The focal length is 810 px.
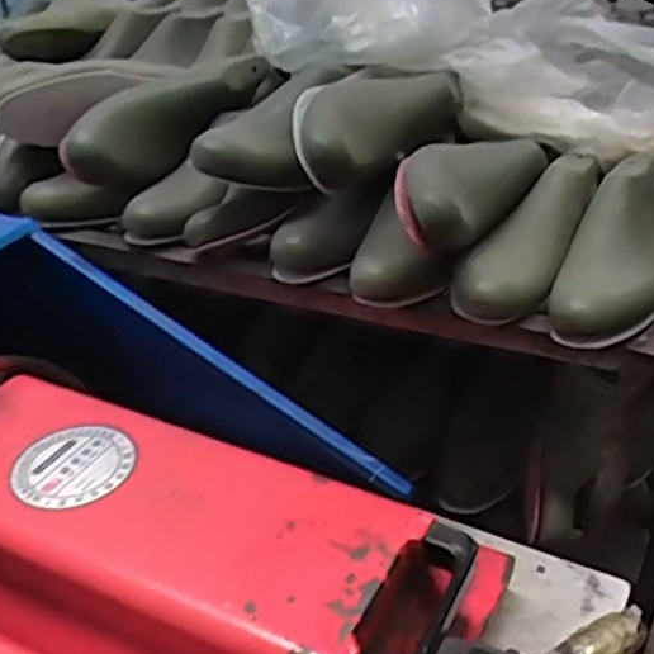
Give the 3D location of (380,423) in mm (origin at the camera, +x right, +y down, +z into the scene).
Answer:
(67, 120, 998)

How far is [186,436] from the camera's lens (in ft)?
2.291

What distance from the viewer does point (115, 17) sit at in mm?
1224

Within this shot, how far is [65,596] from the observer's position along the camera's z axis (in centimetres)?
60.2

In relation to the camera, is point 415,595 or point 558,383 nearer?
point 415,595

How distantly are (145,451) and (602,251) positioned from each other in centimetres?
44.2

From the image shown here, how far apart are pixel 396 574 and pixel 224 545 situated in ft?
0.416

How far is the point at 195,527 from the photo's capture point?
0.615 m

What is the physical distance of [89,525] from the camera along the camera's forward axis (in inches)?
24.52

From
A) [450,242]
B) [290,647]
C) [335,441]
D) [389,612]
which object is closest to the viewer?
[290,647]

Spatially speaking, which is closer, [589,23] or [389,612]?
[389,612]

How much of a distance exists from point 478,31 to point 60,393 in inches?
22.19

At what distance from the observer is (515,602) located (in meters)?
0.708

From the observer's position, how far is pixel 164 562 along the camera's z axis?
0.593 metres

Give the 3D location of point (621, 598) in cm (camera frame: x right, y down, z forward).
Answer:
(26.5, 24.4, 71.4)

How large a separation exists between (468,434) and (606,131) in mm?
372

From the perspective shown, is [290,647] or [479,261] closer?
[290,647]

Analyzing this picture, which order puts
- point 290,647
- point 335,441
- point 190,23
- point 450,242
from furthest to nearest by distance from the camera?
point 190,23 > point 335,441 > point 450,242 > point 290,647

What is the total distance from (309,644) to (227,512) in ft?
0.439

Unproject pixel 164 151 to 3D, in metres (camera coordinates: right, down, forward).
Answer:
(-0.167, -0.180, 0.844)

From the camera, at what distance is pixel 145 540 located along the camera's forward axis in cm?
61.0

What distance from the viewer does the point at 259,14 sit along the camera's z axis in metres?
0.914

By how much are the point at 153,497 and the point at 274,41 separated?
0.509 metres
